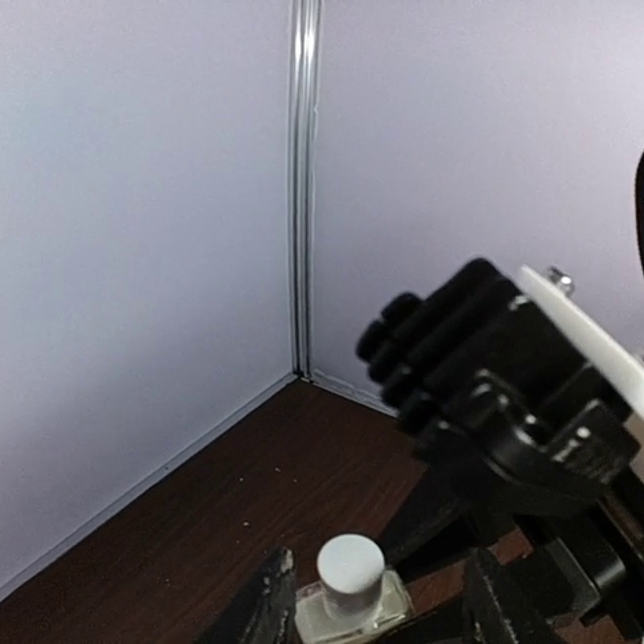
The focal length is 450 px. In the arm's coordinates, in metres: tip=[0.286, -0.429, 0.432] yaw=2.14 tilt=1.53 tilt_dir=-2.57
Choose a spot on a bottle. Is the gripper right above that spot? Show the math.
Bottle: at (352, 596)
Spot straight below the gripper: (380, 569)
Gap right in the picture ~ -0.006 m
Gap up in the picture ~ -0.004 m
Picture right, in the arm's axes = (cos(yaw), sin(yaw)) = (cos(2.14), sin(2.14)) = (-0.539, 0.842)
Picture up, in the arm's axes = (-sin(yaw), cos(yaw)) = (-0.842, -0.539)
Move = gap right * picture right + gap up * picture up = -0.006 * (-0.539, 0.842) + (-0.004) * (-0.842, -0.539) = (0.007, -0.003) m
New position = tip + move = (0.286, -0.429) + (0.007, -0.003) = (0.293, -0.432) m
Distance to move = sqrt(0.007**2 + (-0.003)**2) = 0.008 m
Lined up (within 0.02 m)? 0.008 < 0.02, so yes
